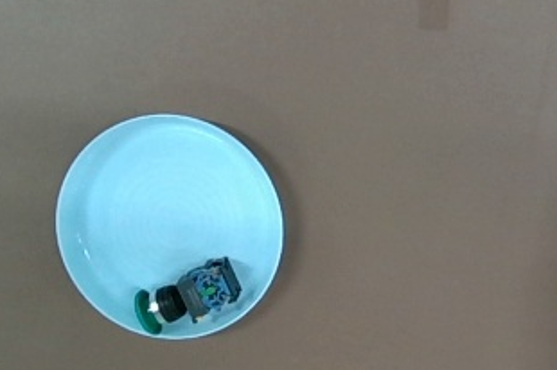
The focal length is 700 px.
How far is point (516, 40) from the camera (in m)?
0.54
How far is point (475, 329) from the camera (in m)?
0.58
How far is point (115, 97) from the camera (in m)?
0.56
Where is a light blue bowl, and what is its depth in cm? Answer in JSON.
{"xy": [130, 196], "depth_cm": 57.4}
